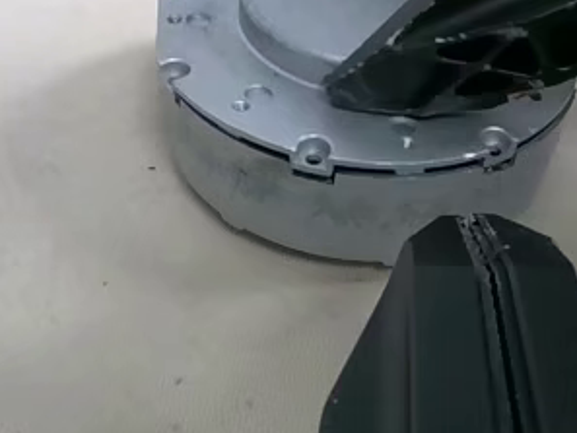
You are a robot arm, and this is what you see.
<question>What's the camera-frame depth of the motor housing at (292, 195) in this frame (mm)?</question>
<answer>~144 mm</answer>
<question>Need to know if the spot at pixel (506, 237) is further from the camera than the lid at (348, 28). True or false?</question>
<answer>false</answer>
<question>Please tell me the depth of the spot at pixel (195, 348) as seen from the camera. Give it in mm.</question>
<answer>~147 mm</answer>
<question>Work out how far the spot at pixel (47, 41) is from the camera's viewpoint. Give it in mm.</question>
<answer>~208 mm</answer>
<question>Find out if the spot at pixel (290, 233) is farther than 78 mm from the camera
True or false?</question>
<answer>true</answer>
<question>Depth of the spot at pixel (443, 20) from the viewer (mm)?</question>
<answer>~121 mm</answer>
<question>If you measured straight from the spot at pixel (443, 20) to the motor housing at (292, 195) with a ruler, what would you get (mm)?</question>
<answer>~43 mm</answer>
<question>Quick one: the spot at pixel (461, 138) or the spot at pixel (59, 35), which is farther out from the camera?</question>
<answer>the spot at pixel (59, 35)</answer>
